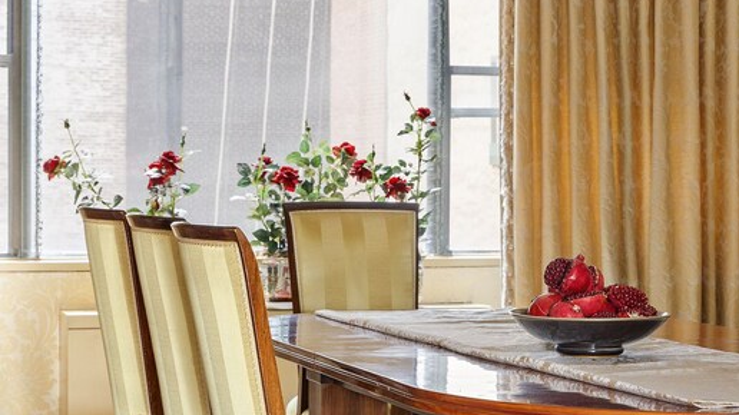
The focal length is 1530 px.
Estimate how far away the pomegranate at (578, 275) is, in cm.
319.9
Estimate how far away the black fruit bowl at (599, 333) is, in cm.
317.6
